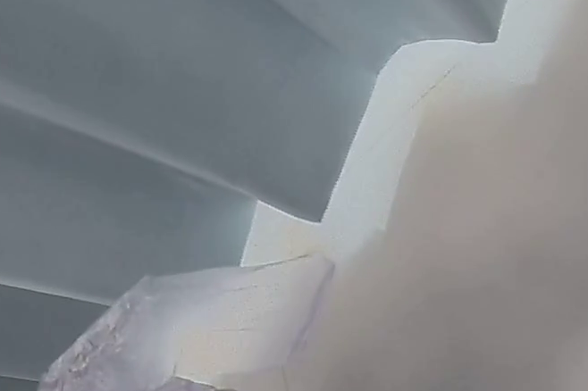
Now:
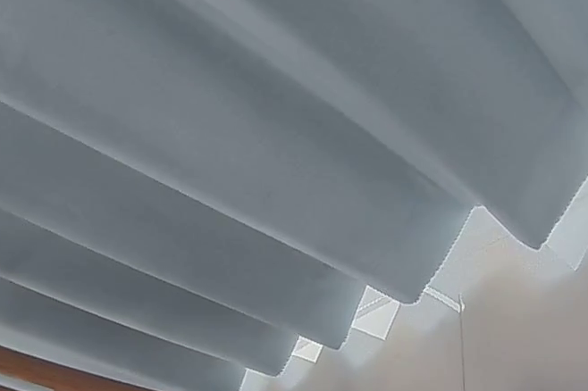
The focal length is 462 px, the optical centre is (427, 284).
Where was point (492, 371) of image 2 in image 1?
[317, 379]
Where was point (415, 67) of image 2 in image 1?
[80, 40]
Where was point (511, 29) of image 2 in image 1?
out of view
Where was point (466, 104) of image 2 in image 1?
[164, 68]
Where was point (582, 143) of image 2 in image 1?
[344, 83]
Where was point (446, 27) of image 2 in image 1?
out of view
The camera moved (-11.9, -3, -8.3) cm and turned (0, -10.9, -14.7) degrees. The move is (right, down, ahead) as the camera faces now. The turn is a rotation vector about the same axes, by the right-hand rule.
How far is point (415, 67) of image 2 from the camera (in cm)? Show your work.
Match in image 1: (80, 40)
Lens distortion: too large to triangulate
Depth ≈ 35.0 cm
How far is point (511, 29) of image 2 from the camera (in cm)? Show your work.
Match in image 1: out of view, so can't triangulate
Depth ≈ 37.8 cm
